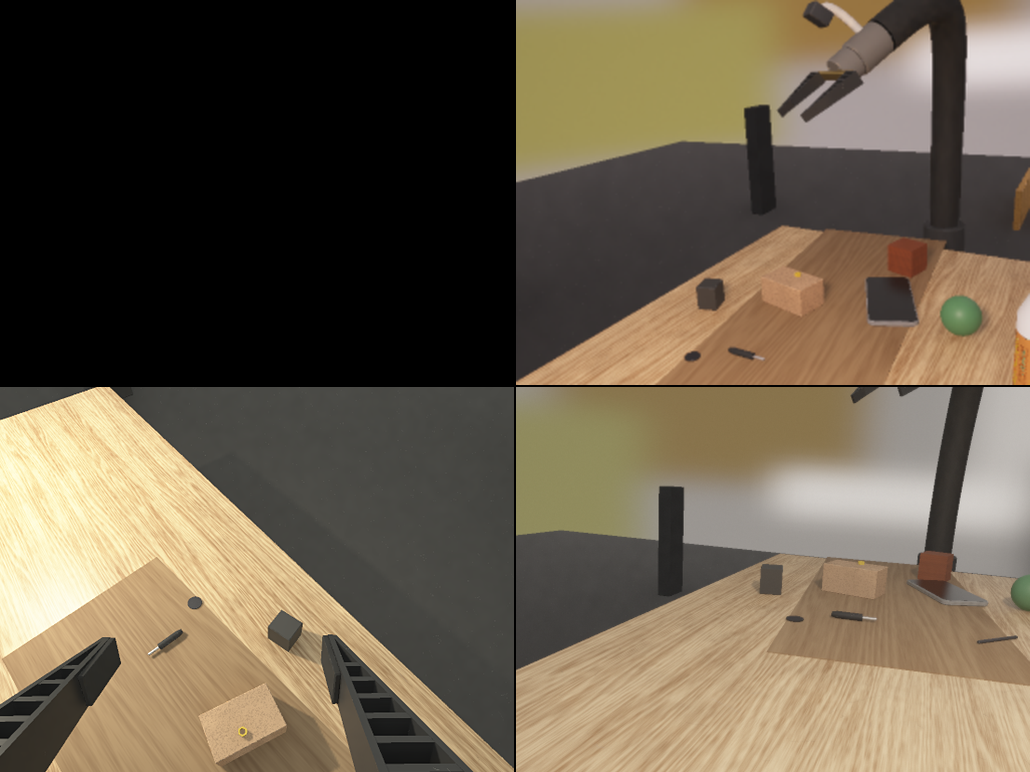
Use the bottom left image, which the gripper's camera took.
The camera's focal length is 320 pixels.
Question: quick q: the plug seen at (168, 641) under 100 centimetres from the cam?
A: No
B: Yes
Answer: B

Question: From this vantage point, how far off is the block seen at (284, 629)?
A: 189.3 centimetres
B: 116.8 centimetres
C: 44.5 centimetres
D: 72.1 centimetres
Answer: C

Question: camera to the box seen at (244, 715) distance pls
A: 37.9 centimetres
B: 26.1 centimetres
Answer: A

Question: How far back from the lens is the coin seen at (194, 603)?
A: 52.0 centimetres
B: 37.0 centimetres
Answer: A

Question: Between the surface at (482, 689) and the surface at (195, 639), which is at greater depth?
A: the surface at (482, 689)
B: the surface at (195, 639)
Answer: A

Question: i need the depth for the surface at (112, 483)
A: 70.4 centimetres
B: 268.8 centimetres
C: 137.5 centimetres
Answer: A

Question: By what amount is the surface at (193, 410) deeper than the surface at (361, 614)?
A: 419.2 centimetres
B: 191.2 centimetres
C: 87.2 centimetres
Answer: C

